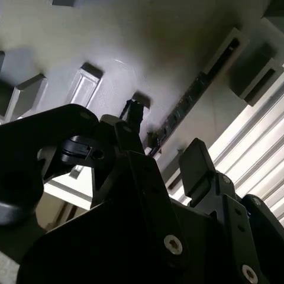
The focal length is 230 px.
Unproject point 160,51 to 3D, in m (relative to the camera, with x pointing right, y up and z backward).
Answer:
(0.014, 0.071, -0.182)

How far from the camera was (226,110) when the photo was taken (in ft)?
0.667

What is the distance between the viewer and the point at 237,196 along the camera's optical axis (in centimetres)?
11.2

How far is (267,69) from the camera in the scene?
164mm

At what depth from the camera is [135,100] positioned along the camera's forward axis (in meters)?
0.202

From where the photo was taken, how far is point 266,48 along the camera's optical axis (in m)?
0.177

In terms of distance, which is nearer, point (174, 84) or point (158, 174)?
point (158, 174)

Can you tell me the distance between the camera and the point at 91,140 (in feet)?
0.324

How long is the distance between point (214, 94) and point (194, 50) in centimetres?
4.1

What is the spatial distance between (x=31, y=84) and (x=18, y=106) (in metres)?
0.019

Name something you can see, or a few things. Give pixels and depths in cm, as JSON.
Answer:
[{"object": "ram", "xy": [187, 103], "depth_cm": 18.7}]

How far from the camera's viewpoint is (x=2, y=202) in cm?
6.0

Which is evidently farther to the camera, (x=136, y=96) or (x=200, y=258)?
(x=136, y=96)

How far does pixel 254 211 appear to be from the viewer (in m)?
0.102

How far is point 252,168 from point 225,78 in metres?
0.109

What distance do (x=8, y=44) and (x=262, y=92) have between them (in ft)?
0.654

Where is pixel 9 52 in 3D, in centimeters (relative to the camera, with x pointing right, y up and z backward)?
(-10.4, 7.1, -18.9)

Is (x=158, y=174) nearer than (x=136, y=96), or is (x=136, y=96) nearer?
(x=158, y=174)
